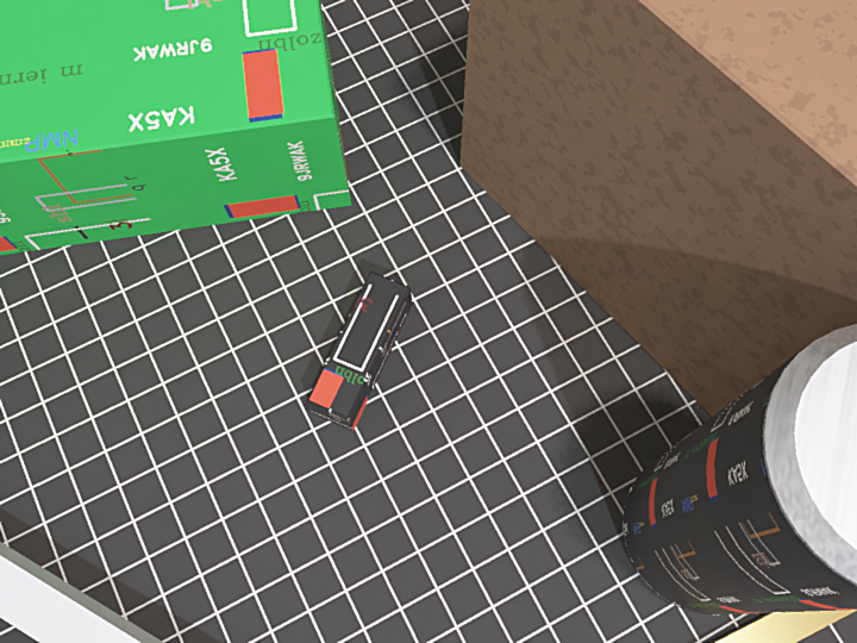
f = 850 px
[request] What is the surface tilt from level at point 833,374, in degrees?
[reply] 0 deg.
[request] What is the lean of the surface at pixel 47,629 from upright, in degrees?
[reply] 90 deg.
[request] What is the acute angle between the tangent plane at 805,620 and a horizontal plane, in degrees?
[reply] 0 deg.
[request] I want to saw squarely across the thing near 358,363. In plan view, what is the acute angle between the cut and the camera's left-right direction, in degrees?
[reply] 24 deg.
